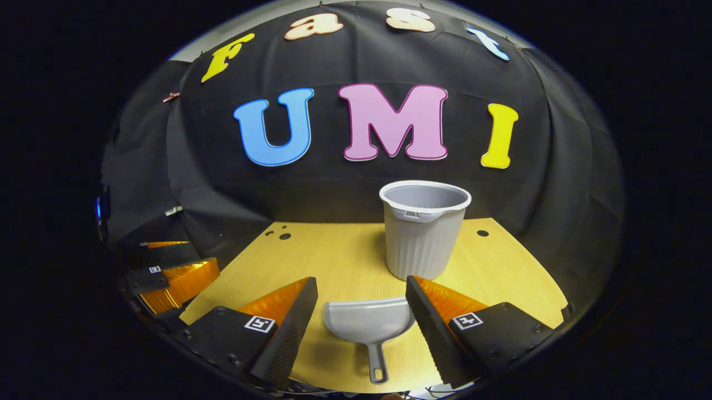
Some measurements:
Could you estimate how far pixel 290,226 is from the camera? Measure in m.
Answer: 0.764m
Could you estimate how far the grey dustpan at 370,323 is from the camera? Measure in m.
Answer: 0.287m
Could you estimate how far the desktop at 334,250 is from the camera? Measure in m.
Answer: 0.589m
Could you estimate how far the grey ribbed garbage bin at 424,227 is from the camera? Measure in m.
Answer: 0.320m
Could you estimate how far pixel 301,286 is from the camera? Measure in m.
Answer: 0.121m
Could you estimate how far pixel 384,168 is from the camera? Measure in m.
Answer: 0.592m
Is pixel 276,134 more distant from the camera than 0.9m?
Answer: no
How far does the desktop at 334,250 sit from the grey dustpan at 370,323? Measure in m.
Answer: 0.334m
